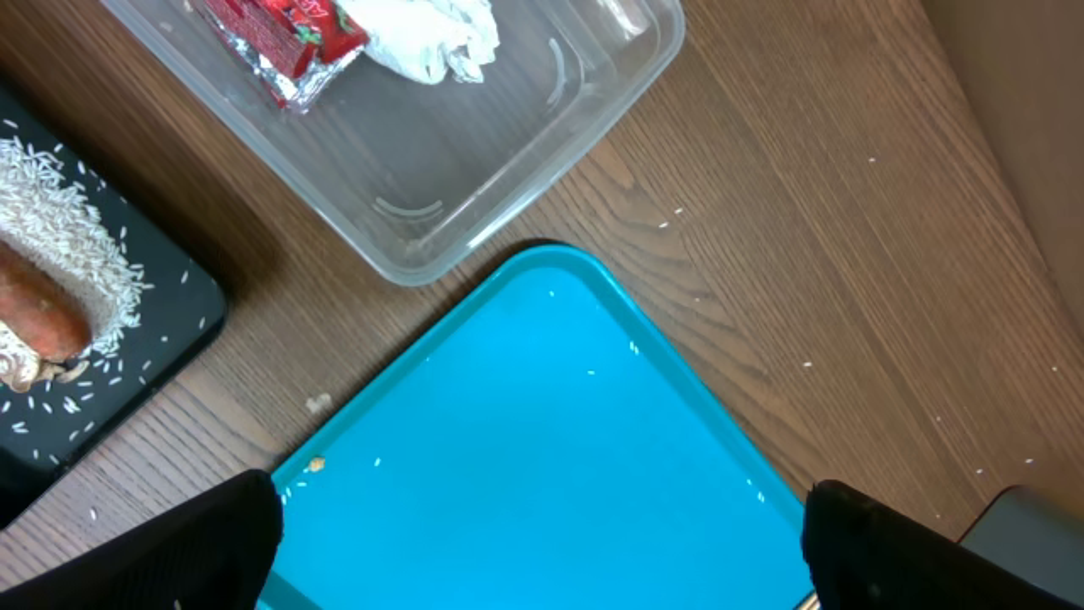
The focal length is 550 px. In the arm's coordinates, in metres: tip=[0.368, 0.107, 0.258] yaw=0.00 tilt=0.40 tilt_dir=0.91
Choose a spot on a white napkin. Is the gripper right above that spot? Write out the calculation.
White napkin: pixel (434, 36)
Spot straight below the gripper: (437, 304)
Gap right in the image ≈ -0.003 m
Gap up in the image ≈ 0.143 m
Image right, in the arm's axes = (cos(yaw), sin(yaw)) = (cos(0.00), sin(0.00)) = (1.000, 0.000)
Image up, in the arm's axes = (-sin(yaw), cos(yaw)) = (0.000, 1.000)
Move = gap right × image right + gap up × image up = -0.003 × (1.000, 0.000) + 0.143 × (0.000, 1.000) = (-0.003, 0.143) m
Target = tip + move = (0.368, 0.107) + (-0.003, 0.143) = (0.365, 0.250) m
Distance to move = √((-0.003)² + 0.143²) = 0.143 m
Lined up (within 0.02 m)? 0.143 ≥ 0.02, so no
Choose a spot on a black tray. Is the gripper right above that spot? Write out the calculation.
Black tray: pixel (182, 305)
Spot straight below the gripper: (437, 304)
Gap right in the image ≈ -0.139 m
Gap up in the image ≈ 0.004 m
Image right, in the arm's axes = (cos(yaw), sin(yaw)) = (cos(0.00), sin(0.00)) = (1.000, 0.000)
Image up, in the arm's axes = (-sin(yaw), cos(yaw)) = (0.000, 1.000)
Move = gap right × image right + gap up × image up = -0.139 × (1.000, 0.000) + 0.004 × (0.000, 1.000) = (-0.139, 0.004) m
Target = tip + move = (0.368, 0.107) + (-0.139, 0.004) = (0.229, 0.111) m
Distance to move = √((-0.139)² + 0.004²) = 0.139 m
Lined up (within 0.02 m)? 0.139 ≥ 0.02, so no
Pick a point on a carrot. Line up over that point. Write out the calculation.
Carrot: pixel (43, 316)
Spot straight below the gripper: (437, 304)
Gap right in the image ≈ -0.199 m
Gap up in the image ≈ 0.001 m
Image right, in the arm's axes = (cos(yaw), sin(yaw)) = (cos(0.00), sin(0.00)) = (1.000, 0.000)
Image up, in the arm's axes = (-sin(yaw), cos(yaw)) = (0.000, 1.000)
Move = gap right × image right + gap up × image up = -0.199 × (1.000, 0.000) + 0.001 × (0.000, 1.000) = (-0.199, 0.001) m
Target = tip + move = (0.368, 0.107) + (-0.199, 0.001) = (0.169, 0.108) m
Distance to move = √((-0.199)² + 0.001²) = 0.199 m
Lined up before the move (within 0.02 m)? 0.199 ≥ 0.02, so no
